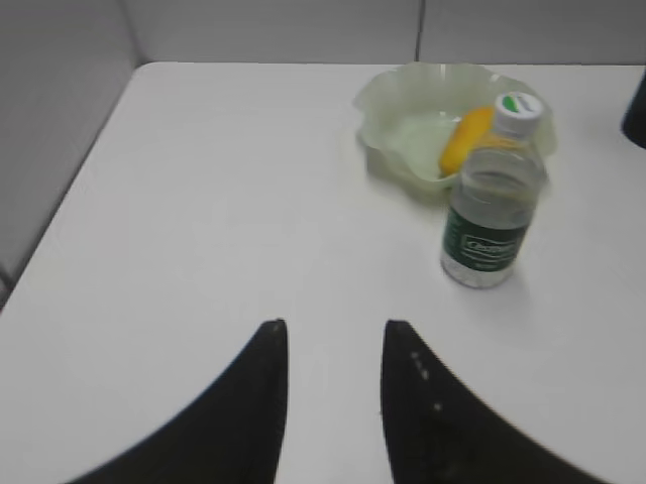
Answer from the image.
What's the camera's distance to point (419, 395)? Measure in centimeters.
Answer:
The camera is 8.4 cm from point (419, 395).
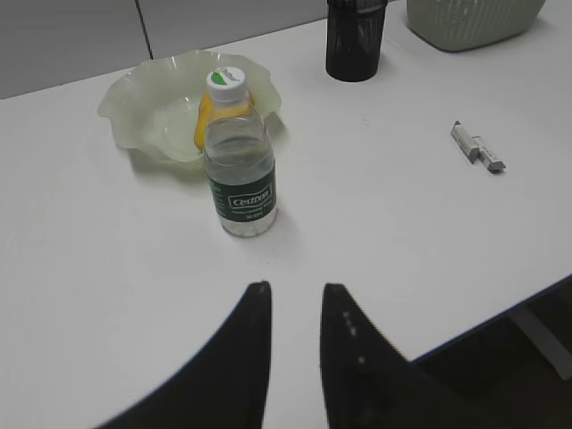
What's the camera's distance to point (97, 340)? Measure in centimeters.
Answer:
The camera is 37.1 cm from point (97, 340).
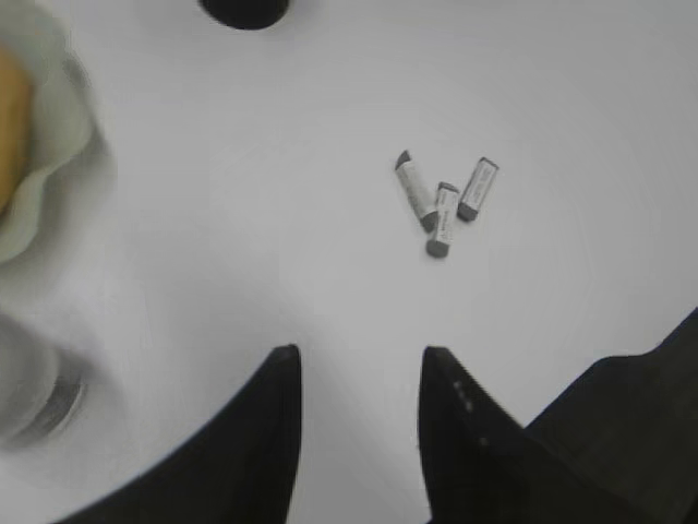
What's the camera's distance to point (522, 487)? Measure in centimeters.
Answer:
The camera is 6.8 cm from point (522, 487).
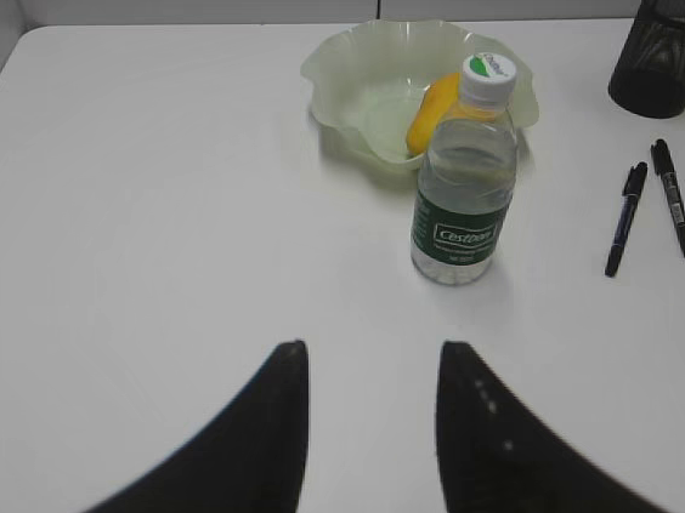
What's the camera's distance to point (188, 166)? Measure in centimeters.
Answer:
The camera is 51.9 cm from point (188, 166).
